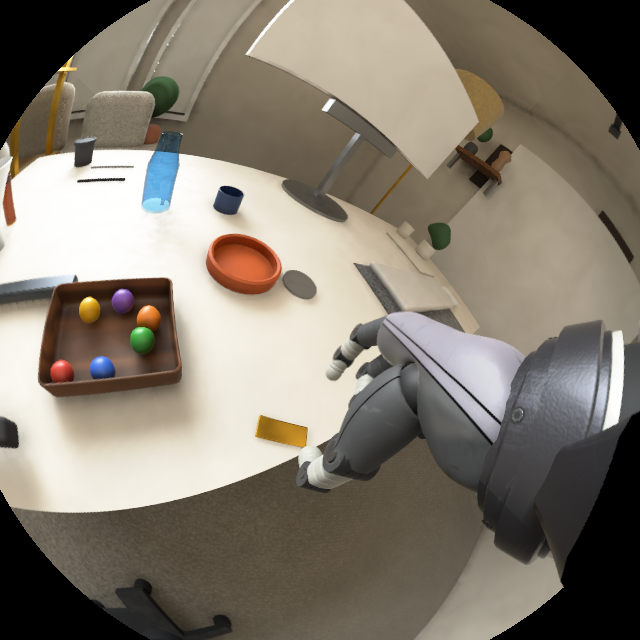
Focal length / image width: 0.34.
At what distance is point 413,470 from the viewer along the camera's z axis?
1127 mm

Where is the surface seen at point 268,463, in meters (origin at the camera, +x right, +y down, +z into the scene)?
(-0.053, 0.147, 0.186)

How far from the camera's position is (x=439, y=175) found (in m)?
1.455

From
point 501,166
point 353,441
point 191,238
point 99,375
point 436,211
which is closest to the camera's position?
point 353,441

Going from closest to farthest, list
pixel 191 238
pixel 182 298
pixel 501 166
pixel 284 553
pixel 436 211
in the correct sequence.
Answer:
pixel 182 298
pixel 191 238
pixel 284 553
pixel 501 166
pixel 436 211

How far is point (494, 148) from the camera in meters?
0.997

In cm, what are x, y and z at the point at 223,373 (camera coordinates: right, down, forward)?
(-10.7, 5.9, 22.1)

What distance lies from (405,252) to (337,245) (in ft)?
1.869

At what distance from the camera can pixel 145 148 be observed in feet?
1.918

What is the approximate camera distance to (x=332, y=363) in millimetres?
179

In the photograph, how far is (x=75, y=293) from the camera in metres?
0.134

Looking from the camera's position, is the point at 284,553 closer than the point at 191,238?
No

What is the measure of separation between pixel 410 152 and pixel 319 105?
1250 millimetres

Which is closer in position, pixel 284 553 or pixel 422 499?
pixel 284 553

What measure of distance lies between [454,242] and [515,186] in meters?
0.752

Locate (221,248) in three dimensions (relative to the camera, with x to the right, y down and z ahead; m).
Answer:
(-0.167, -0.121, 0.330)

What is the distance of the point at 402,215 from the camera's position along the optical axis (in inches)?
71.26

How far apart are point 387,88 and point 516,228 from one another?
138.1 centimetres

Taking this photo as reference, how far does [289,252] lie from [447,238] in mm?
1112

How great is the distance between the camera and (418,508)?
3.085ft

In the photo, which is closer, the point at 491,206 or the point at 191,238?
the point at 191,238

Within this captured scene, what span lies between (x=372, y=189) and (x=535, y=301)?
6.192 feet

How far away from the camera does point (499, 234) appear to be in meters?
1.152
